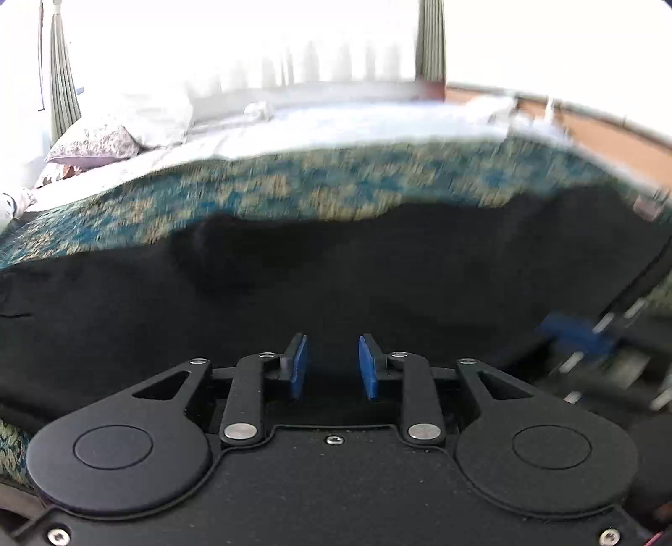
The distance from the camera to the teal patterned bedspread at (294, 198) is 425 millimeters.
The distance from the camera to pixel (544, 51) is 803 millimeters.
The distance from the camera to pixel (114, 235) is 368 millimeters.
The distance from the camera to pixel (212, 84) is 1436 millimeters.
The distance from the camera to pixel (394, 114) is 1196 millimeters.
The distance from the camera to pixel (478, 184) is 453 millimeters.
